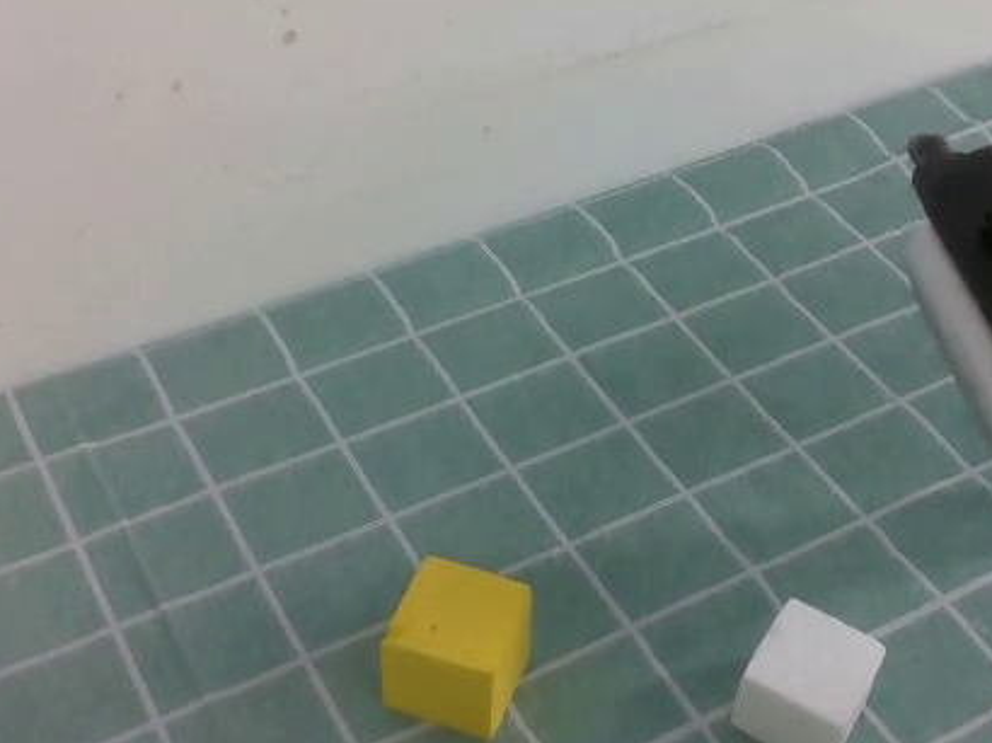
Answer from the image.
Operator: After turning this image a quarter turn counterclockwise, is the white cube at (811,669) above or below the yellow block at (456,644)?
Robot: Above.
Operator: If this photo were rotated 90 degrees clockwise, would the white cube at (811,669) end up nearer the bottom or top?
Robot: Bottom.
